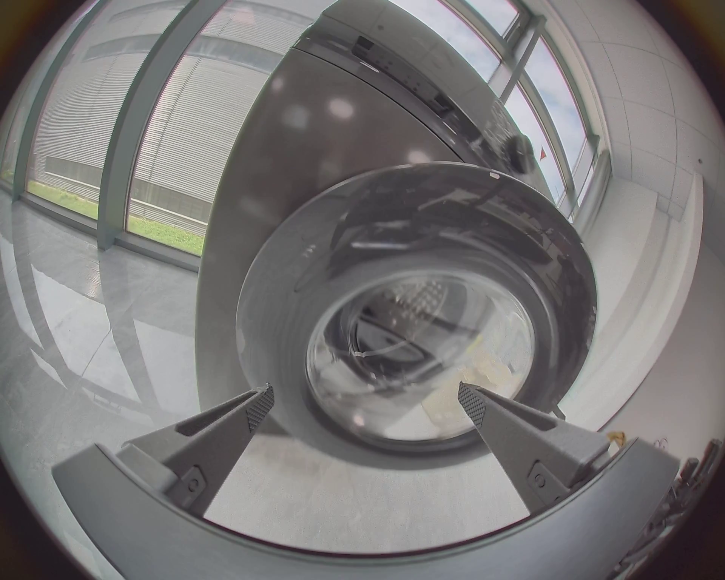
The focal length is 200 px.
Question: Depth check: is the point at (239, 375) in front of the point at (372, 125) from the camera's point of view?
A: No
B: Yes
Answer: A

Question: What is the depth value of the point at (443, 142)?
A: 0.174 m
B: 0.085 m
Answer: A

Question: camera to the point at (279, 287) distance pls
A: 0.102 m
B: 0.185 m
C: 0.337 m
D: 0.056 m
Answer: B

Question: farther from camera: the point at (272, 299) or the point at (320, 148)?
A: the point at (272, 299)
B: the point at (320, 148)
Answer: A

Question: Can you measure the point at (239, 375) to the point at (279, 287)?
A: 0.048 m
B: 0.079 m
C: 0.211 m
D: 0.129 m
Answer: C

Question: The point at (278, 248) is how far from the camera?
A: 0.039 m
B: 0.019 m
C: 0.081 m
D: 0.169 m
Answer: D

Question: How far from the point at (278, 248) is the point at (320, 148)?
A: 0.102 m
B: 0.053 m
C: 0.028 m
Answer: A

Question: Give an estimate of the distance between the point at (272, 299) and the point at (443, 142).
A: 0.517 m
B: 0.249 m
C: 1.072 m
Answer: B

